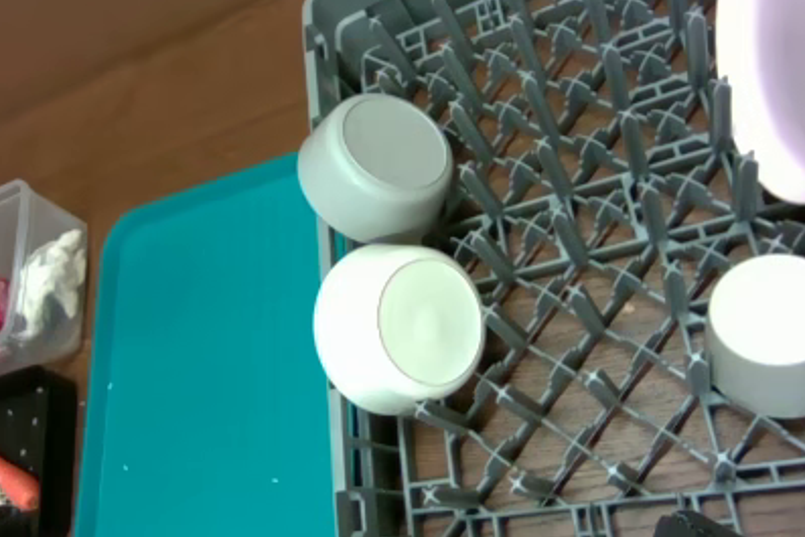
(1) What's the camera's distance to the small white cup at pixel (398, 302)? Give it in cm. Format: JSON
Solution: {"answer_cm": 40.9}
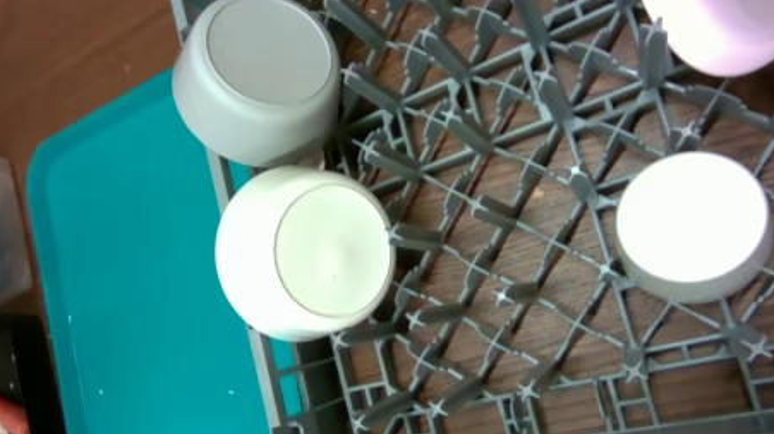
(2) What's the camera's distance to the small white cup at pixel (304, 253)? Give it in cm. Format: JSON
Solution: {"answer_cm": 33.0}
